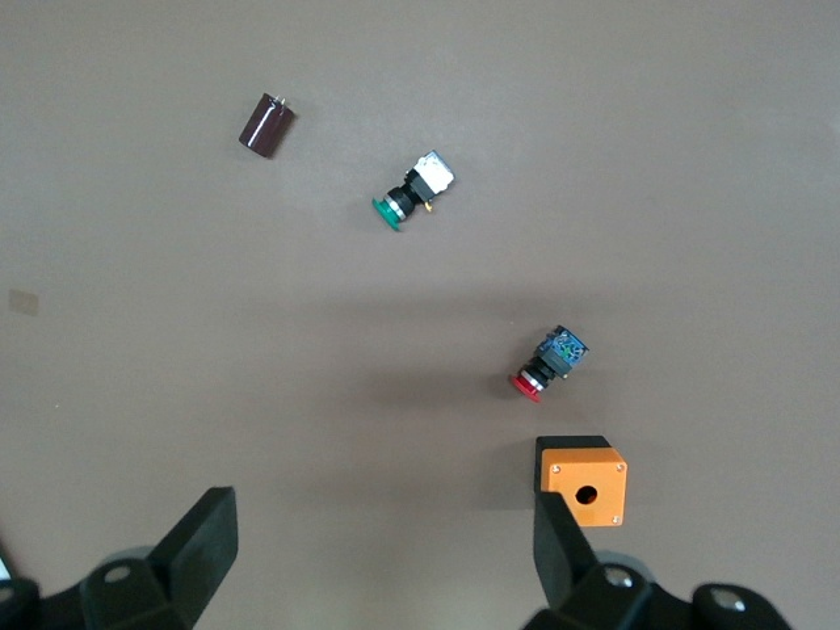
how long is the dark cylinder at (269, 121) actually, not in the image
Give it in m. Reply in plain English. It's 0.051 m long.
